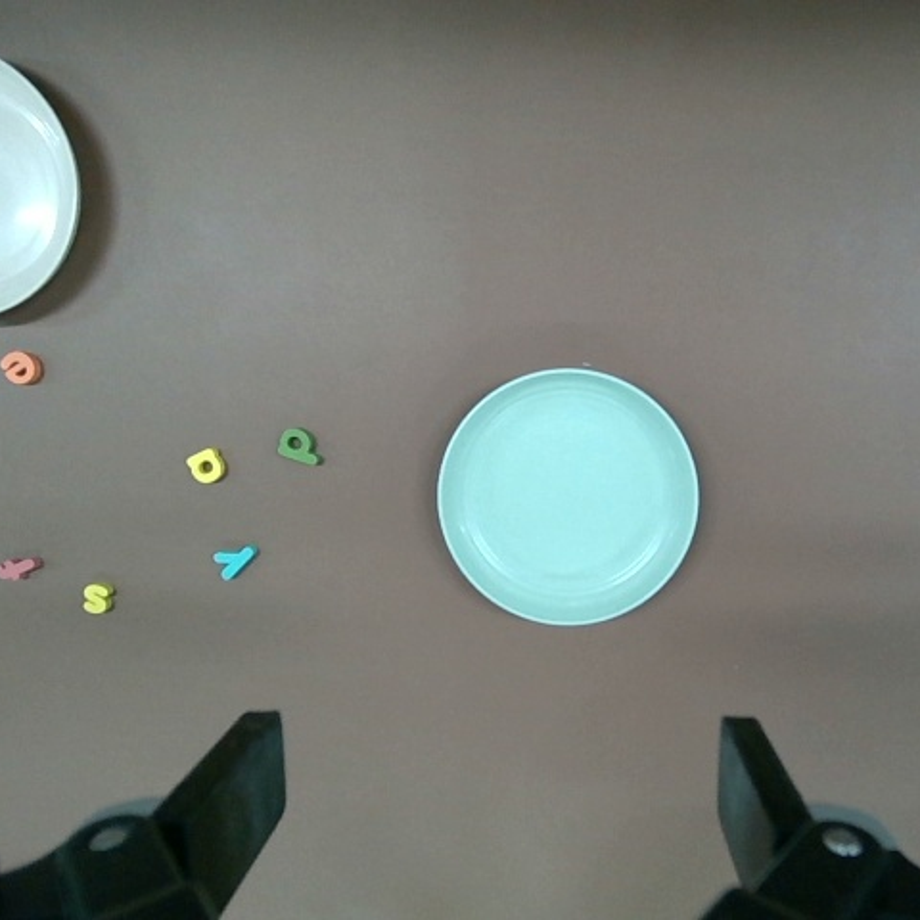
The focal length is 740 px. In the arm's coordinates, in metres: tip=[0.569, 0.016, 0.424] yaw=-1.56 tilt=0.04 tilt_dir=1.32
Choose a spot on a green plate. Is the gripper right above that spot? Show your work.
Green plate: at (566, 487)
Spot straight below the gripper: (557, 481)
Gap right in the image ≈ 0.007 m
Gap up in the image ≈ -0.005 m
Image right, in the arm's axes = (cos(yaw), sin(yaw)) = (cos(-1.56), sin(-1.56)) = (0.011, -1.000)
Image up, in the arm's axes = (-sin(yaw), cos(yaw)) = (1.000, 0.011)
Move = gap right × image right + gap up × image up = 0.007 × (0.011, -1.000) + (-0.005) × (1.000, 0.011) = (-0.005, -0.007) m
Target = tip + move = (0.569, 0.016) + (-0.005, -0.007) = (0.564, 0.009) m
Length of the move = √((-0.005)² + (-0.007)²) = 0.009 m
Lined up (within 0.02 m)? 0.009 < 0.02, so yes
